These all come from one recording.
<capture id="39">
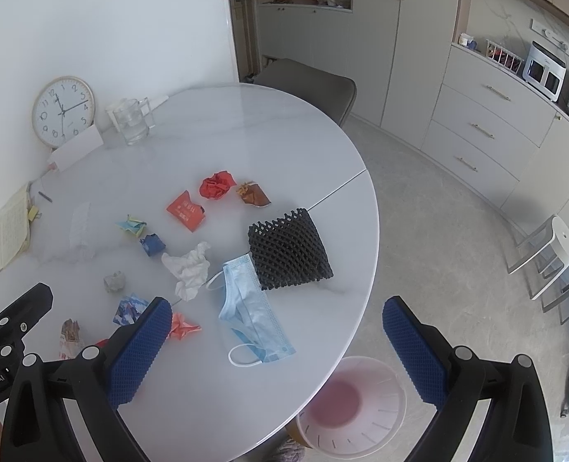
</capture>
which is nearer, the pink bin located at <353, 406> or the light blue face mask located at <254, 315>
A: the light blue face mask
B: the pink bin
A
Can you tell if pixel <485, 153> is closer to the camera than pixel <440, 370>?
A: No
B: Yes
A
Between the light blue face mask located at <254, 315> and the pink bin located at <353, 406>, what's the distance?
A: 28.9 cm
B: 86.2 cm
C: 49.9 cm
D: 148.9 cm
C
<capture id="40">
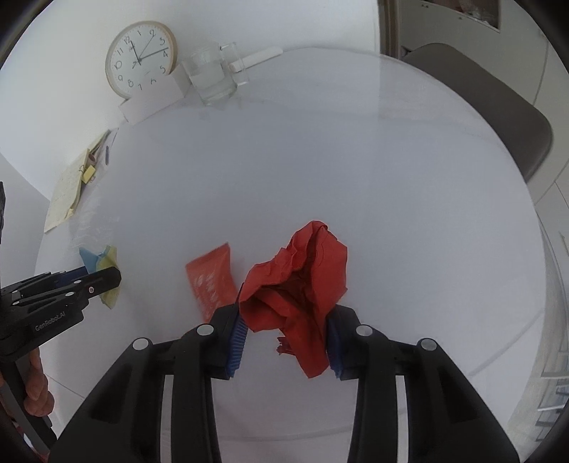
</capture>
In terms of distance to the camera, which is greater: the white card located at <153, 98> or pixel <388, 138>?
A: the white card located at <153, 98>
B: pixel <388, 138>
A
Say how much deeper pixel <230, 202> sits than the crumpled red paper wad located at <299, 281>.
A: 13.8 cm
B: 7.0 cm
A
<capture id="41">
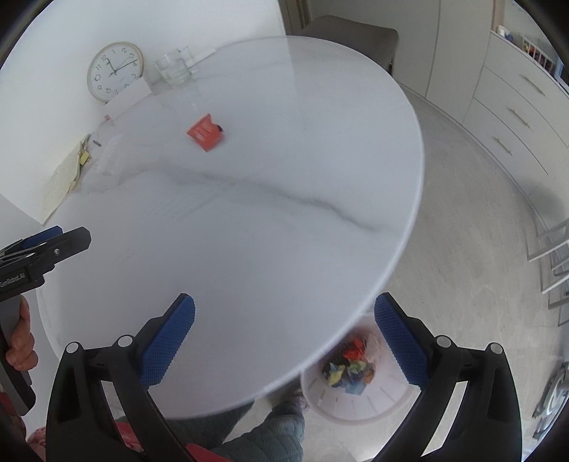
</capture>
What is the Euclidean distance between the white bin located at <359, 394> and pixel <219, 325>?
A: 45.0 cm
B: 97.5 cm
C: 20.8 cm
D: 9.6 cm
A
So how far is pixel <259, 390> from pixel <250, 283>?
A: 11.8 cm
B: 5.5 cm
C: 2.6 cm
A
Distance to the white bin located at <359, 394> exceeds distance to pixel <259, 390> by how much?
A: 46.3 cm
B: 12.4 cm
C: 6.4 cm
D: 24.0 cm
D
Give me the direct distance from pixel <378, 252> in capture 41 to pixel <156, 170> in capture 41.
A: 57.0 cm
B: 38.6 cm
B
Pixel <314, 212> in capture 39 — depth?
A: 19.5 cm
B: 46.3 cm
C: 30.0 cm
B
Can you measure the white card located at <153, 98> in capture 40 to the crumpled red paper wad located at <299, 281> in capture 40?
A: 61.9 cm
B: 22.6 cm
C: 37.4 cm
A
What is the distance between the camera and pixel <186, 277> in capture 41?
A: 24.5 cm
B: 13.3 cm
A
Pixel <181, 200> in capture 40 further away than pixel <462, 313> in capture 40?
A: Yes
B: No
A
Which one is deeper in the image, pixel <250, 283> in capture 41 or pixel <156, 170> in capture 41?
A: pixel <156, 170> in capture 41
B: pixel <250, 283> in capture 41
A
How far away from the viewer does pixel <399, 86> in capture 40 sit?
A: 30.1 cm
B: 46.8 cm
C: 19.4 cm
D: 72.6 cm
A
